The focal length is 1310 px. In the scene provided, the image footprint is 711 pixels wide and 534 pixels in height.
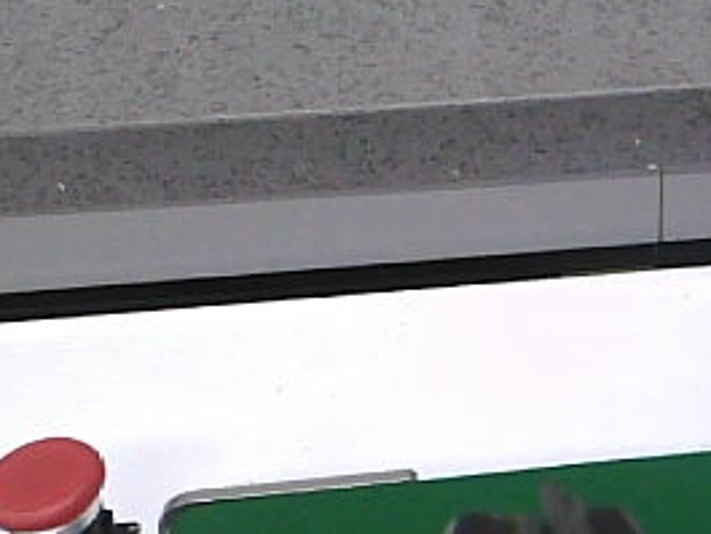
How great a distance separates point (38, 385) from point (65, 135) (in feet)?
0.353

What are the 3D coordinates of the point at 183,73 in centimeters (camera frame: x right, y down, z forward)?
(-7.4, -8.4, 59.2)

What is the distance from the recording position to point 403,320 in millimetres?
588

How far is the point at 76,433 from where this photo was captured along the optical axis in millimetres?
557

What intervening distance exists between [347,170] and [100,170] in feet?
0.339

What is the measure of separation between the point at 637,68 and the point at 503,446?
171 millimetres

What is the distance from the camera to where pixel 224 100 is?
0.568 m

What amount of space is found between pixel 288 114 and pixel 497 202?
0.100 m

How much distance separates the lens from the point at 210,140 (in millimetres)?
564

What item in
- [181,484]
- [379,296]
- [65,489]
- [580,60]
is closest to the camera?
[65,489]

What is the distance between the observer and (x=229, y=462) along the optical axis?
530 mm

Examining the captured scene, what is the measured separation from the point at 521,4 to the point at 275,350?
196 millimetres

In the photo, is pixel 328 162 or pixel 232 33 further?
pixel 232 33

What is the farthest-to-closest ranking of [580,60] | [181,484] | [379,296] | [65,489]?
[379,296] > [580,60] > [181,484] > [65,489]

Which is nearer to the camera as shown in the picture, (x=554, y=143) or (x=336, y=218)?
(x=554, y=143)

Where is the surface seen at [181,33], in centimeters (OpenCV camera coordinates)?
(-7.9, -10.7, 62.4)

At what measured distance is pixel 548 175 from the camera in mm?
566

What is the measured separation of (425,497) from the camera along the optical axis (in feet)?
1.333

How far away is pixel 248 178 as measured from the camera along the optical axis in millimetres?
575

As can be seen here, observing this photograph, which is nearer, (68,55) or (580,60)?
(580,60)

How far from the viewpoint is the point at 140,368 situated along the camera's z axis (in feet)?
1.918

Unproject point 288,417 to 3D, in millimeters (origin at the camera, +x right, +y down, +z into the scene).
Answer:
(-27, 62, 547)

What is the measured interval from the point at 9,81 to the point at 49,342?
0.377ft
